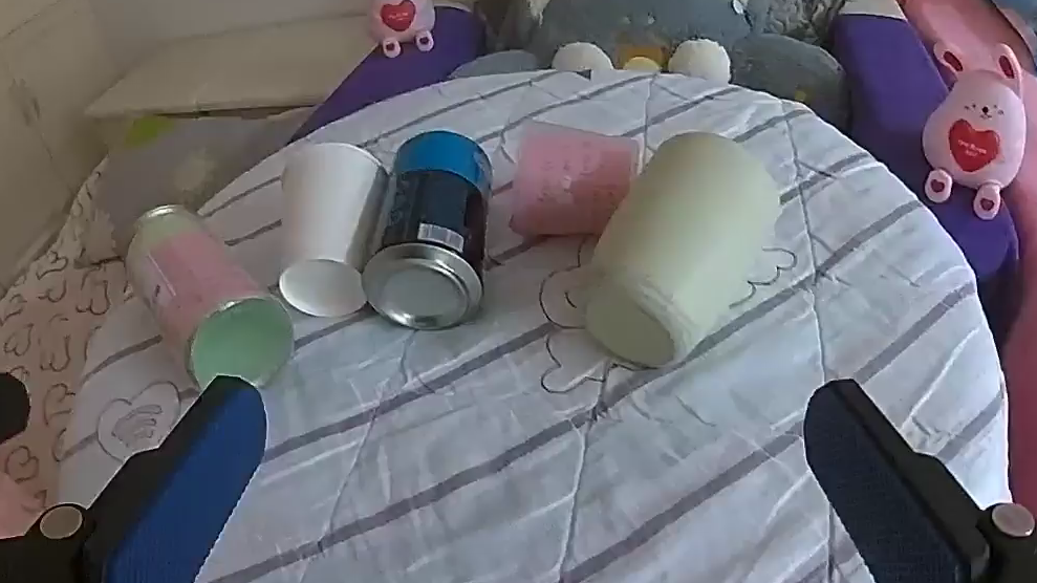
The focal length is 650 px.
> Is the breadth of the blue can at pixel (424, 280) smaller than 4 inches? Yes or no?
Yes
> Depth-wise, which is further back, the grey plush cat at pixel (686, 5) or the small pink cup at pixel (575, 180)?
The grey plush cat
